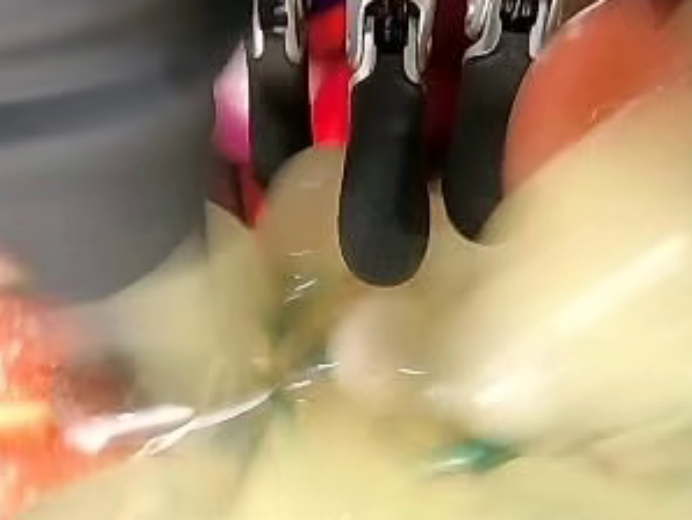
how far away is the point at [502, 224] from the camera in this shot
Depth: 10 cm.
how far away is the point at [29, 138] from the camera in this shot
Depth: 6 cm.
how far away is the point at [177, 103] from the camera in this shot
Depth: 7 cm.
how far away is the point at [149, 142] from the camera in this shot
Depth: 7 cm.
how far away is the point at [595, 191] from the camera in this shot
Depth: 9 cm.
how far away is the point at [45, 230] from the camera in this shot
Depth: 7 cm.
